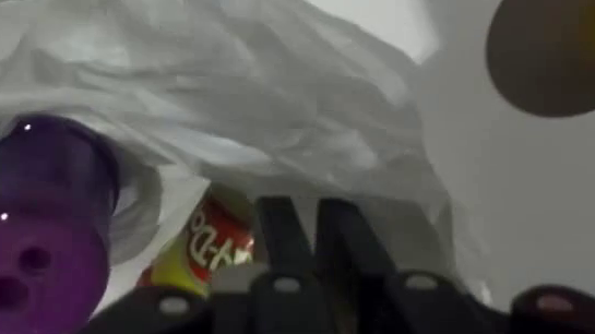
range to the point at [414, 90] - 0.26 meters.
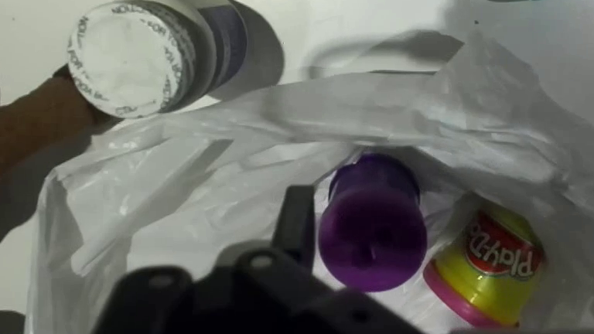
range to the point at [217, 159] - 0.24 meters.
